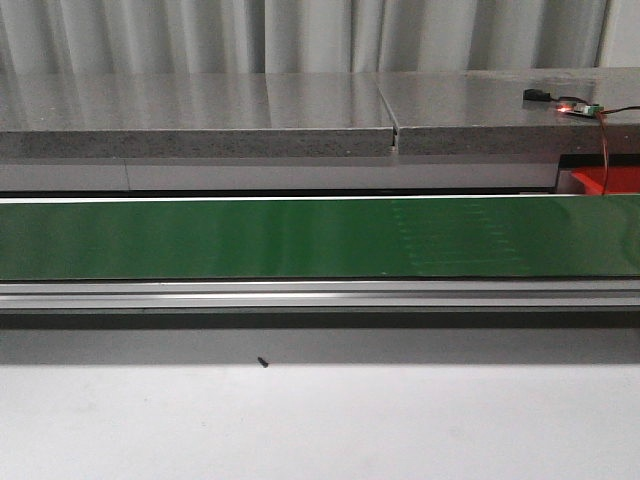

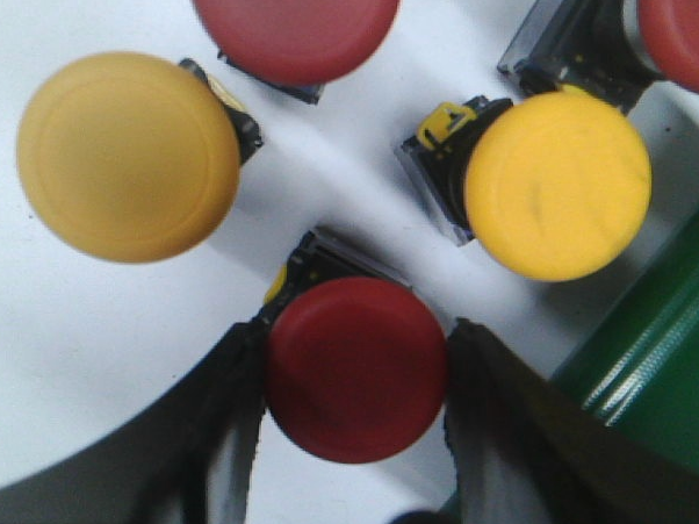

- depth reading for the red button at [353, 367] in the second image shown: 12.0 cm
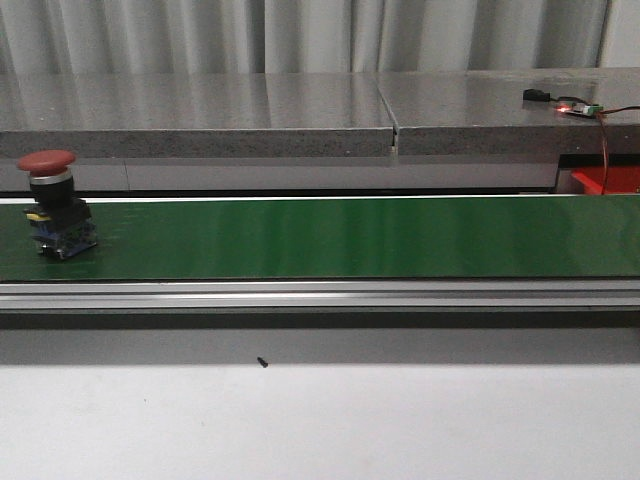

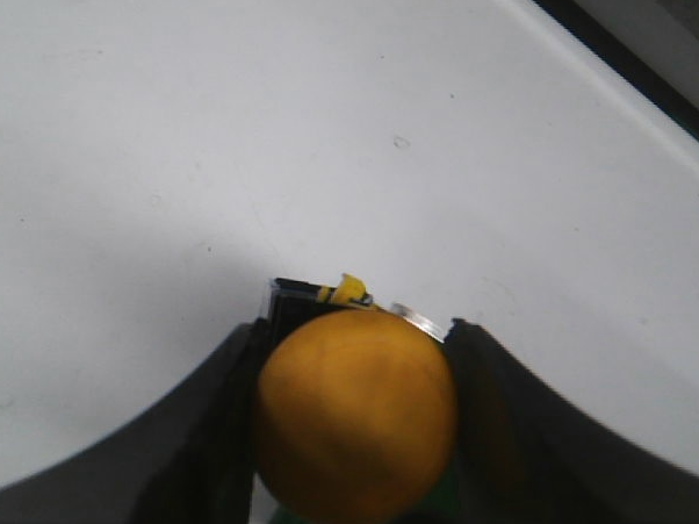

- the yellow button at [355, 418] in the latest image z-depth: 10.1 cm
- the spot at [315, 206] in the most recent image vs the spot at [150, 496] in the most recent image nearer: The spot at [150, 496] in the most recent image
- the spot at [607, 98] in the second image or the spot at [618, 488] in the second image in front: The spot at [618, 488] in the second image
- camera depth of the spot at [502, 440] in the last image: 9.1 cm
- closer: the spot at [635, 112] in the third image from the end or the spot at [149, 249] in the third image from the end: The spot at [149, 249] in the third image from the end
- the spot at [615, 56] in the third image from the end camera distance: 13.3 cm
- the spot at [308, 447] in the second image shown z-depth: 12.2 cm
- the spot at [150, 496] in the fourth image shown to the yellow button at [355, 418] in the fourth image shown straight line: 4.3 cm
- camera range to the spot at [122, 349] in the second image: 18.5 cm
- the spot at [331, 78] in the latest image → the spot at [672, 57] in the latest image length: 18.9 cm
